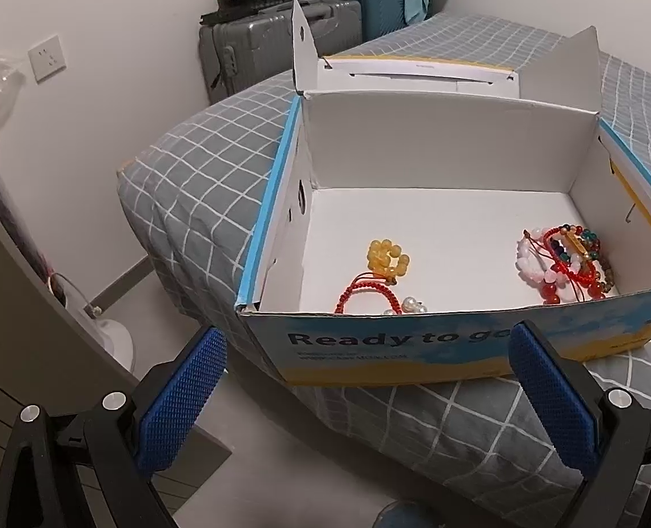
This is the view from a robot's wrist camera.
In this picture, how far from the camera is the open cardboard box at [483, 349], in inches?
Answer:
7.4
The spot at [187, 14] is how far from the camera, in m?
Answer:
0.733
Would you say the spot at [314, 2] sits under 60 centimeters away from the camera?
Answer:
No.
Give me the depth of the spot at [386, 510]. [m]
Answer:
0.566
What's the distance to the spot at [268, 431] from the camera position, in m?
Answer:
0.756
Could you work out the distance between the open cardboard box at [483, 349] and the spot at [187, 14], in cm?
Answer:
102.8
